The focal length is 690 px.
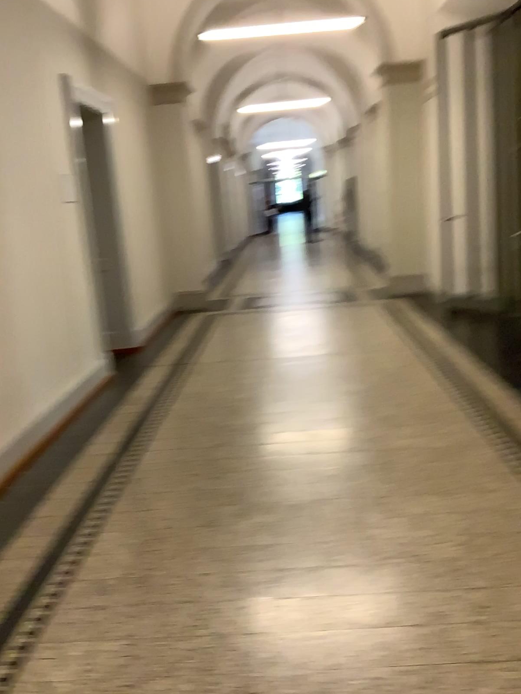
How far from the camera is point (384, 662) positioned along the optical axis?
218cm

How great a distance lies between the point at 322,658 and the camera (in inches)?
87.5

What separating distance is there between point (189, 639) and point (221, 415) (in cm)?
243

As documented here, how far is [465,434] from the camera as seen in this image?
4.06 m

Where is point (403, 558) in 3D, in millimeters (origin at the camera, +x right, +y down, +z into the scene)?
(563, 827, 2756)

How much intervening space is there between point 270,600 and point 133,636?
0.49 metres

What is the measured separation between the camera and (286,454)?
3.97m

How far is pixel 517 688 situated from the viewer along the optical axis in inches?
80.0

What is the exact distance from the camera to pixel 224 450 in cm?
409

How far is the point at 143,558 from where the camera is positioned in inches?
115

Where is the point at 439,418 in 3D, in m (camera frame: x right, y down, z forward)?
(1.12, 0.45, 4.37)

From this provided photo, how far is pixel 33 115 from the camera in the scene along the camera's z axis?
4614mm

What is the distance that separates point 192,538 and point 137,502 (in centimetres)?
53

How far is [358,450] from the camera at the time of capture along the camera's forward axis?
3.93 m

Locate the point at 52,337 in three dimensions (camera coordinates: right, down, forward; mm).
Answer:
(-1416, -70, 4741)

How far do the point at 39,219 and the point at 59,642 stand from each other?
9.71 ft
